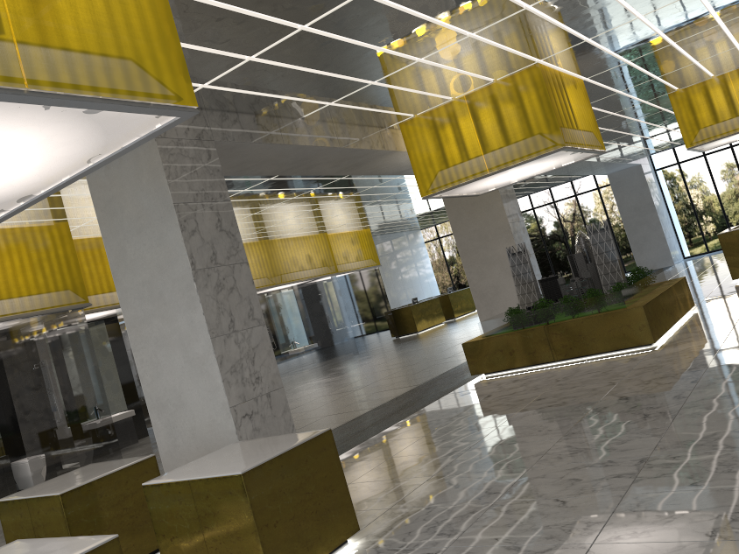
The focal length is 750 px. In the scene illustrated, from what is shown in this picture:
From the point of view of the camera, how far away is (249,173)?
14826 mm

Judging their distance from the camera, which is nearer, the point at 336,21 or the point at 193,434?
the point at 336,21

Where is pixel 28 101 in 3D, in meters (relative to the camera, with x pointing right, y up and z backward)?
(-2.19, 1.15, -4.53)

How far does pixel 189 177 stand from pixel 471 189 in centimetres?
899

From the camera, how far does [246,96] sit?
1172cm

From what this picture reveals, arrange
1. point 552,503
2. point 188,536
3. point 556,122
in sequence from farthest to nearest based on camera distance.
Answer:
1. point 556,122
2. point 552,503
3. point 188,536

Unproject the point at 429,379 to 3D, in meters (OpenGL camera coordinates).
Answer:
(1.41, -2.57, -19.55)

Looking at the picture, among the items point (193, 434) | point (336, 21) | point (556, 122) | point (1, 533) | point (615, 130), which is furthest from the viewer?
point (615, 130)

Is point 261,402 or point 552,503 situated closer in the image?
point 552,503

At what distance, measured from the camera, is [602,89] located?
825 inches

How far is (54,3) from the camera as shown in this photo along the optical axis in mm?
4849

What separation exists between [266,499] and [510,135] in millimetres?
11413

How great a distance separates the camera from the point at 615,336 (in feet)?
52.9

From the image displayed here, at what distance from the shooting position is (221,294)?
35.3ft

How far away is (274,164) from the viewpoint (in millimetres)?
14696

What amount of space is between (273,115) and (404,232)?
36035 mm

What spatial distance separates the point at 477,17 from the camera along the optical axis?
38.5 feet

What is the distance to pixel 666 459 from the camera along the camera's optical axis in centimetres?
831

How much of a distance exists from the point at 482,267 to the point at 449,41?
36.9 ft

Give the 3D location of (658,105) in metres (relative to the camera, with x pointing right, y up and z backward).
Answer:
(9.03, 5.52, -26.95)

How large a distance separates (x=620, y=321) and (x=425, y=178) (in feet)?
15.7

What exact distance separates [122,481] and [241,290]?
146 inches

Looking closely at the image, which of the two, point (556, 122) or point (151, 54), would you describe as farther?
point (556, 122)
